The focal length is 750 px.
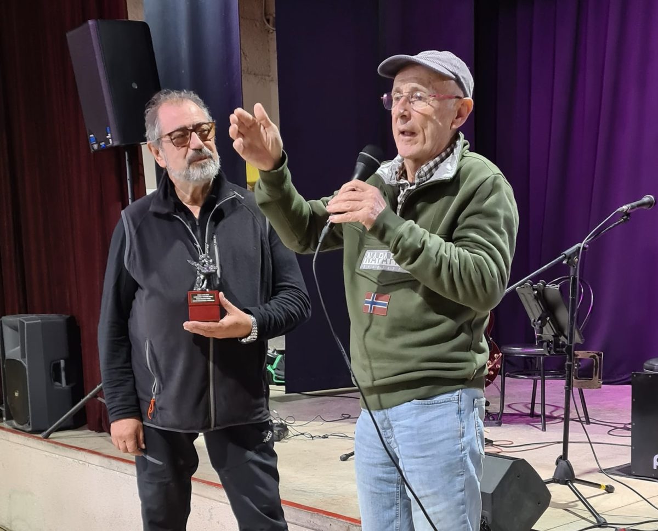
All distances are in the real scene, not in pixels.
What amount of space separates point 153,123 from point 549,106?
468 cm

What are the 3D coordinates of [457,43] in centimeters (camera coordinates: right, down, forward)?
(97, -168, 570)

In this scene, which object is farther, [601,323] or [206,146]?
[601,323]

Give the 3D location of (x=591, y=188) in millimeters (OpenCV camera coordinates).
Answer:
(2052, -598, 5883)

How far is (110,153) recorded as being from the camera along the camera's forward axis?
13.6 ft

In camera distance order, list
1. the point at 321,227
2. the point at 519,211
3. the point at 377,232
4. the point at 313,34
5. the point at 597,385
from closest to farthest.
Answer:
the point at 377,232, the point at 321,227, the point at 597,385, the point at 313,34, the point at 519,211

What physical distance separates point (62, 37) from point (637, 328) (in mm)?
4447

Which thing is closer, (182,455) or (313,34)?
(182,455)

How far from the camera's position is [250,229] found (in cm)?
209

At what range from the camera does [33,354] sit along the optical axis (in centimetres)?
433

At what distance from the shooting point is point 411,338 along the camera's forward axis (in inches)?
54.6

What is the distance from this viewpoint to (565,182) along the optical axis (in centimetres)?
603

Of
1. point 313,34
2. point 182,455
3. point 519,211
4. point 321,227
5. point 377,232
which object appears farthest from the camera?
point 519,211

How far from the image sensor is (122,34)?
140 inches

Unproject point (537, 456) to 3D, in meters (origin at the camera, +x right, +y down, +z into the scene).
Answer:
(1.03, 0.94, 3.70)

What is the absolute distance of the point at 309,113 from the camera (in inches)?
213

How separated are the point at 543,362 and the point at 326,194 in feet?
6.46

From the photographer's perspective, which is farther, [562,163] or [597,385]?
[562,163]

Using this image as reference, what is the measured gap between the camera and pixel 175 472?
2010 millimetres

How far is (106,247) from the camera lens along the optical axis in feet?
13.9

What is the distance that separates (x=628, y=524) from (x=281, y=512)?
1.38 meters

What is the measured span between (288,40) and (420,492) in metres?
4.41

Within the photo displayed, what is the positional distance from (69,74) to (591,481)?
3485 mm
